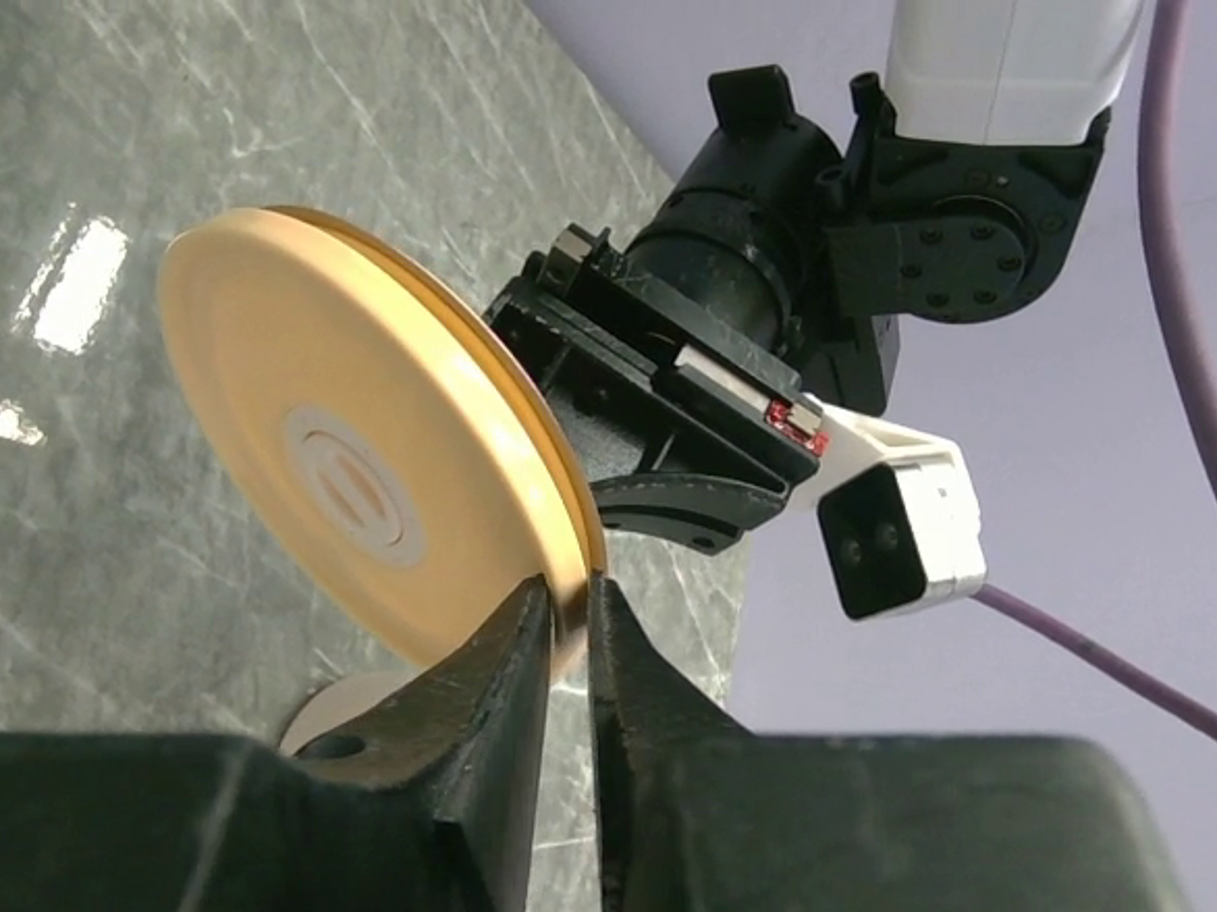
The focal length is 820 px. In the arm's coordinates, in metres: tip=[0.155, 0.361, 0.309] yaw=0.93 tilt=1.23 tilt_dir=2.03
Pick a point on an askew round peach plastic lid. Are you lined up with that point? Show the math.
Askew round peach plastic lid: pixel (387, 437)
Spot straight below the gripper: (435, 595)
Error right in the picture ~ -0.022 m
Error up in the picture ~ 0.030 m
Picture right, in the arm's axes = (cos(yaw), sin(yaw)) = (cos(0.93), sin(0.93)) = (0.598, 0.802)
Picture up, in the arm's axes = (-sin(yaw), cos(yaw)) = (-0.802, 0.598)
Move = error right * picture right + error up * picture up = -0.022 * (0.598, 0.802) + 0.030 * (-0.802, 0.598) = (-0.037, 0.000) m
New position = tip + move = (0.155, 0.361) + (-0.037, 0.000) = (0.118, 0.361) m
Length of the move = sqrt((-0.037)**2 + 0.000**2) = 0.037 m
Lined up (within 0.02 m)? 0.037 >= 0.02, so no
